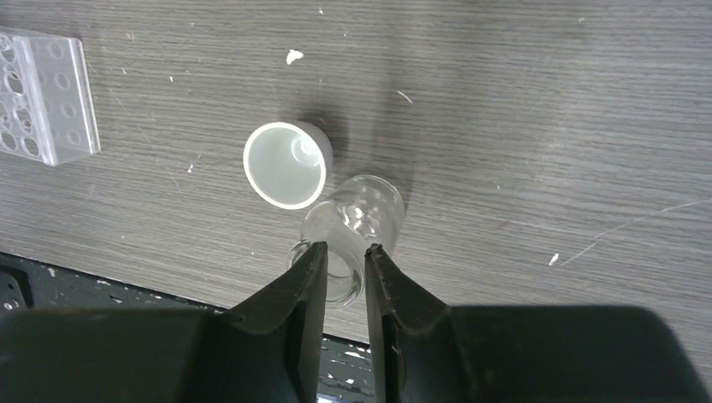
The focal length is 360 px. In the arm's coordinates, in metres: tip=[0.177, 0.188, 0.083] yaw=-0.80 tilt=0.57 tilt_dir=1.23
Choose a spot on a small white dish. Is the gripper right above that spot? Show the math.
Small white dish: at (288, 155)
Going straight down, the gripper lands at: (347, 245)
Gap right in the picture ~ -0.046 m
Gap up in the picture ~ 0.024 m
Picture right, in the arm's axes = (cos(yaw), sin(yaw)) = (cos(-0.80), sin(-0.80)) = (0.697, -0.717)
Picture up, in the arm's axes = (-sin(yaw), cos(yaw)) = (0.717, 0.697)
Move = gap right * picture right + gap up * picture up = -0.046 * (0.697, -0.717) + 0.024 * (0.717, 0.697) = (-0.015, 0.050) m
Goal = tip + move = (0.177, 0.188) + (-0.015, 0.050) = (0.162, 0.238) m
Distance to move = sqrt((-0.015)**2 + 0.050**2) = 0.052 m
Lined up (within 0.02 m)? 0.052 >= 0.02, so no
